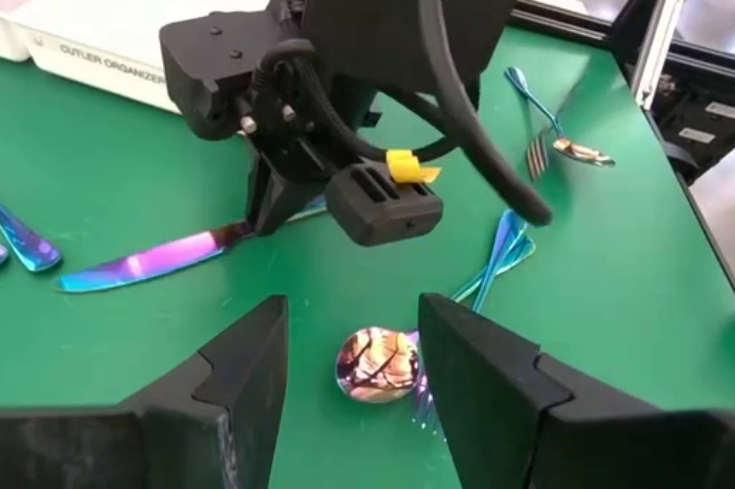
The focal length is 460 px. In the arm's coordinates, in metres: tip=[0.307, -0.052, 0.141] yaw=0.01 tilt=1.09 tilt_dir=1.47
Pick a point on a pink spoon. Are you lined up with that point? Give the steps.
Pink spoon: at (380, 364)
Spot straight below the gripper: (272, 484)
Error right in the picture: about 0.053 m
Error up in the picture: about 0.055 m
Picture right, in the arm's axes = (cos(yaw), sin(yaw)) = (cos(0.01), sin(0.01)) = (1.000, 0.010)
Picture up, in the arm's axes = (-sin(yaw), cos(yaw)) = (-0.010, 1.000)
Move = error right * picture right + error up * picture up = 0.053 * (1.000, 0.010) + 0.055 * (-0.010, 1.000) = (0.052, 0.056) m
Goal = tip + move = (0.307, -0.052) + (0.052, 0.056) = (0.359, 0.004) m
Distance to move = sqrt(0.052^2 + 0.056^2) = 0.076 m
Lined up (within 0.02 m)? 0.076 >= 0.02, so no
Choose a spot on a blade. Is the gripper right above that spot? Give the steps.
Blade: at (134, 267)
Spot straight below the gripper: (272, 484)
Error right in the picture: about -0.094 m
Error up in the picture: about 0.118 m
Picture right, in the arm's axes = (cos(yaw), sin(yaw)) = (cos(0.01), sin(0.01)) = (1.000, 0.010)
Picture up, in the arm's axes = (-sin(yaw), cos(yaw)) = (-0.010, 1.000)
Move = error right * picture right + error up * picture up = -0.094 * (1.000, 0.010) + 0.118 * (-0.010, 1.000) = (-0.095, 0.117) m
Goal = tip + move = (0.307, -0.052) + (-0.095, 0.117) = (0.212, 0.065) m
Distance to move = sqrt((-0.095)^2 + 0.117^2) = 0.151 m
Lined up (within 0.02 m)? 0.151 >= 0.02, so no
